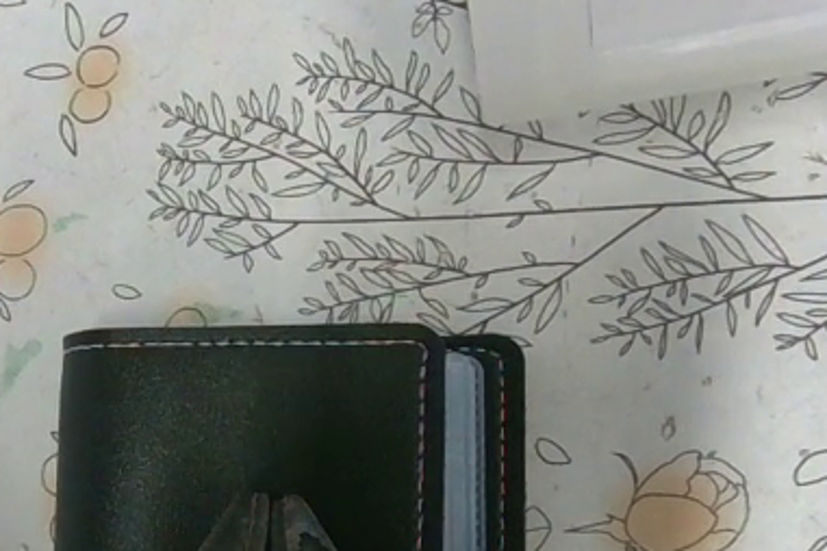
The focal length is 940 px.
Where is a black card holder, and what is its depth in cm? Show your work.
Position in the image: (209, 415)
Edge pixels: (56, 486), (525, 502)
Apparent span = sqrt((525 - 56)**2 + (502 - 486)**2) = 469 px
Real span ~ 7.9 cm
Distance = focal length * real span / apparent span = 940 * 7.9 / 469 = 15.8 cm
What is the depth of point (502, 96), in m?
0.13
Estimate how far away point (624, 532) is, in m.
0.15
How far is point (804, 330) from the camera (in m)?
0.14
